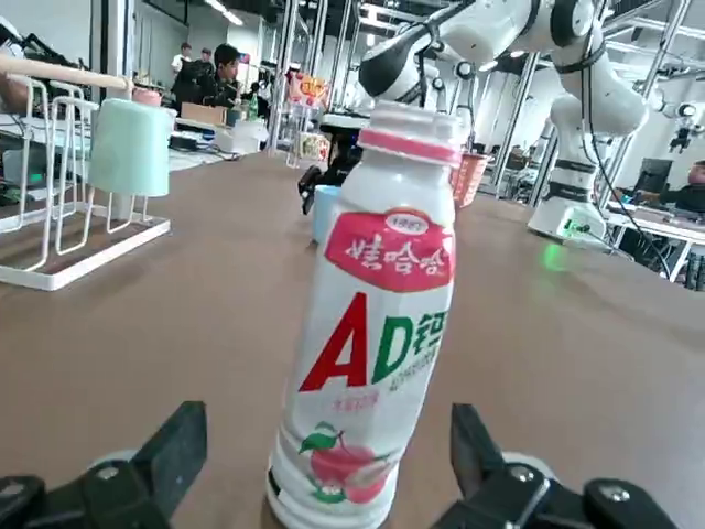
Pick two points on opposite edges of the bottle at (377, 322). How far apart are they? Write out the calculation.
True size ≈ 5.6 cm
Endpoints: (309, 307), (442, 337)
Apparent size = √((442 − 309)² + (337 − 307)²) = 136 px
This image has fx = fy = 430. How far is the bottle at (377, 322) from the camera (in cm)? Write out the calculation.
Depth = focal length × true size / apparent size = 430 × 5.6 / 136 = 17.7 cm
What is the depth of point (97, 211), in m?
0.562
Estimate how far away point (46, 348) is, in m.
0.295
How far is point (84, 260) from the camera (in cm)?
40.7
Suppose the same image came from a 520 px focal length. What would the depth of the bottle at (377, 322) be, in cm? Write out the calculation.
Depth = focal length × true size / apparent size = 520 × 5.6 / 136 = 21.4 cm
